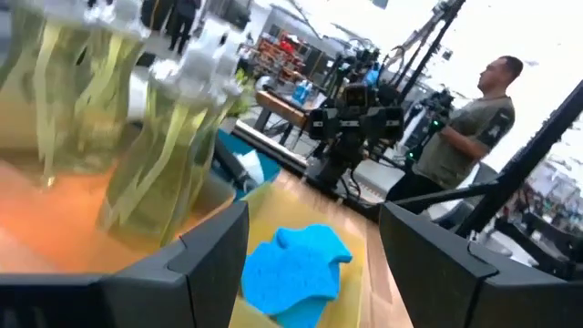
fingertip proximity winner the sponge near column 286, row 279 vs the bottle near column 41, row 77: The sponge.
